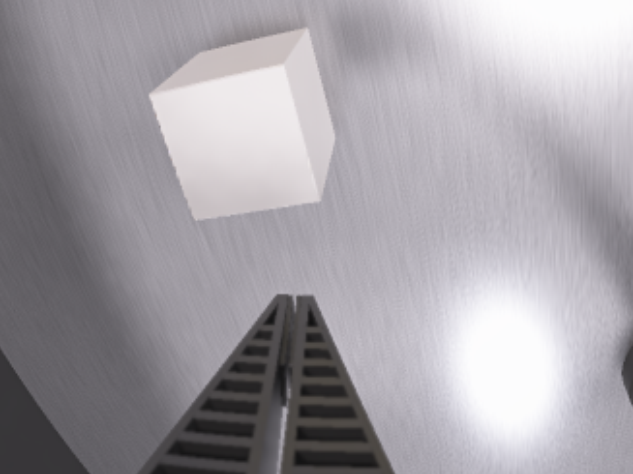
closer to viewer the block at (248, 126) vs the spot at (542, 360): block at (248, 126)
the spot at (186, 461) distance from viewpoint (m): 0.09
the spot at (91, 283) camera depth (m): 0.33
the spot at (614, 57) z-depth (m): 0.22
